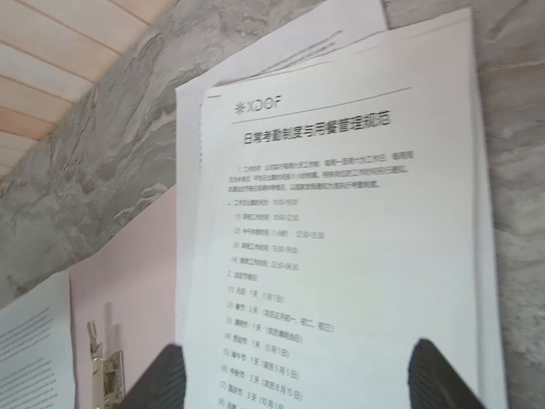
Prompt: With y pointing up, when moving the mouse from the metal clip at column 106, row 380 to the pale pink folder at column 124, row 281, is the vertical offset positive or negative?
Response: Positive

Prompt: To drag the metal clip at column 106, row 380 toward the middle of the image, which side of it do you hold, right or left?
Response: Right

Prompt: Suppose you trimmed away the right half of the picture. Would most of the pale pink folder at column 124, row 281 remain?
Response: Yes

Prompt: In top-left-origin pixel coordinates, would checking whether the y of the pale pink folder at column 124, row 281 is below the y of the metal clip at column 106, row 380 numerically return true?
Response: Yes

